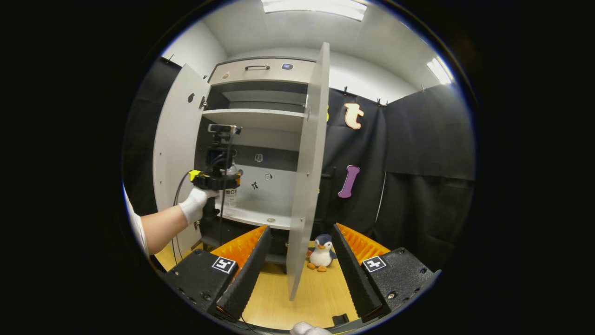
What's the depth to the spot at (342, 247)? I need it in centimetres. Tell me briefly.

Measured from the camera, the spot at (342, 247) is 10.5 cm away.

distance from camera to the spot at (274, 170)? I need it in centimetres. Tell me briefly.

The spot at (274, 170) is at a depth of 75.2 cm.

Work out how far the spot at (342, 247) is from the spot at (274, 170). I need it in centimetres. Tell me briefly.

The spot at (342, 247) and the spot at (274, 170) sit about 67.9 cm from each other.

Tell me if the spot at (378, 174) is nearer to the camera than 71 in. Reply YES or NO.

YES

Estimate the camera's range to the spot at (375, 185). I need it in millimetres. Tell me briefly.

The spot at (375, 185) is at a depth of 1070 mm.

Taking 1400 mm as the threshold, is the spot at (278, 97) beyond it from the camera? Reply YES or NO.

NO

